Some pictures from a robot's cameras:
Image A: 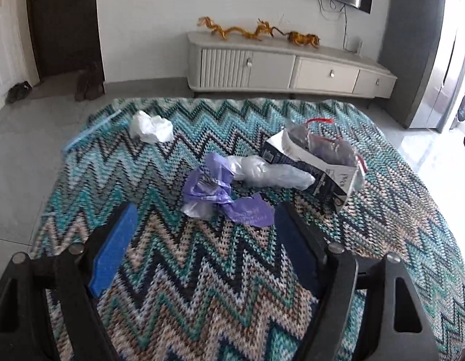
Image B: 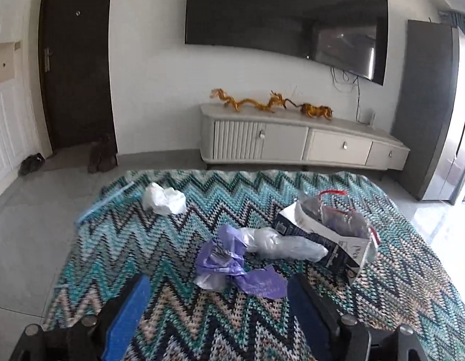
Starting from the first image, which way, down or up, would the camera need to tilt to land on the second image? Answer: Up
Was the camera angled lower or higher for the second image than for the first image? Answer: Higher
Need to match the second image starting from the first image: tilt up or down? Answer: Up
